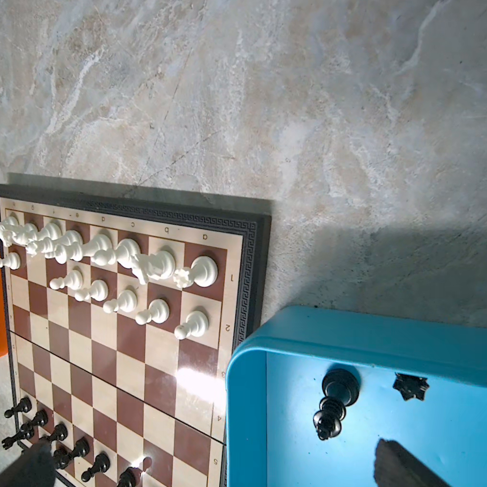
Which half of the picture would contain the black pawn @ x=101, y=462, right or left, after a flip that keeps the top and bottom edges where they are? -> Right
If the black pawn started tipping sideways toward the white chessmen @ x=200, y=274, which side of the black pawn, left or right as the camera sees it, would need a brace? -> Right
Considering only the black pawn and the white chessmen, is the white chessmen in the background or the foreground? -> The foreground
Using a depth slice that isolates whichever of the white chessmen and the black pawn is nearer, would the slice contain the black pawn? -> No
